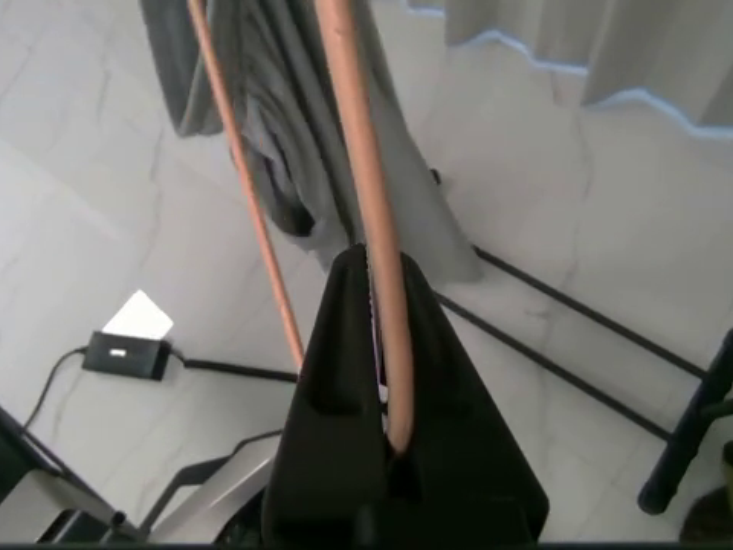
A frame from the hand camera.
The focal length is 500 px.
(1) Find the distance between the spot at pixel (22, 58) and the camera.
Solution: 1.71 metres
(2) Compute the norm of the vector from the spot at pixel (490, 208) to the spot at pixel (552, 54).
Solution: 0.47 metres
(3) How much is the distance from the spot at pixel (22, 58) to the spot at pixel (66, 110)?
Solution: 0.38 metres
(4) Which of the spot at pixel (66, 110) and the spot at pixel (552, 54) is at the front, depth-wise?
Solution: The spot at pixel (552, 54)
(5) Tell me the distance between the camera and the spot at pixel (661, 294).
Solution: 1.10 metres
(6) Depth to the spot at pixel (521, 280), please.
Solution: 1.15 metres
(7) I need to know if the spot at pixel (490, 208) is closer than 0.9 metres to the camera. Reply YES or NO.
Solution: NO
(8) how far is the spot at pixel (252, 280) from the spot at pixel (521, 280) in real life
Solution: 0.65 metres
